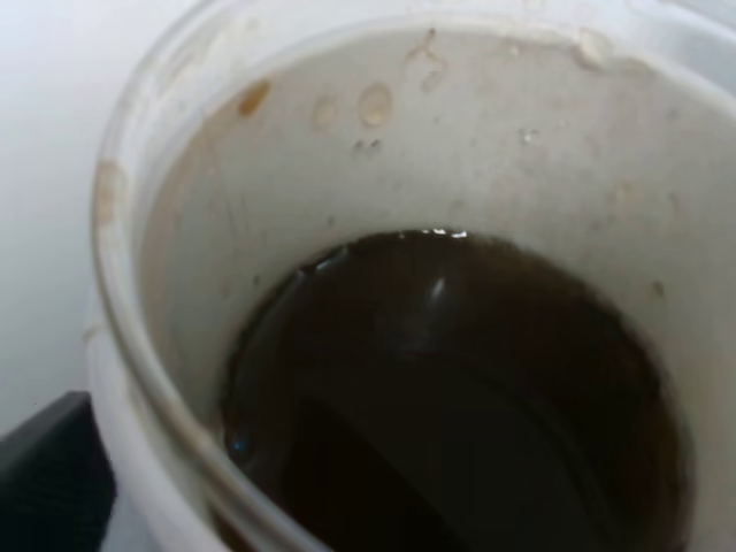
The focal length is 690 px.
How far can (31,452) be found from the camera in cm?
9.6

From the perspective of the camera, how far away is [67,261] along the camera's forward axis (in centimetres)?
13.8

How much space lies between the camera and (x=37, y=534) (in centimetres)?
9.8

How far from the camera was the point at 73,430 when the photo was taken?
109 mm

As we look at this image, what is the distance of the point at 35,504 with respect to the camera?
97mm

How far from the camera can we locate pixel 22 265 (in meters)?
0.135

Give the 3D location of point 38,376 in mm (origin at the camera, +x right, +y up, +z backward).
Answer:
(-57, -17, -121)

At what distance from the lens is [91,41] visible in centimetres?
18.3

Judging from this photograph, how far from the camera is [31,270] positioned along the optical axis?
0.442ft

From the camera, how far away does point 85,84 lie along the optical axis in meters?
0.171
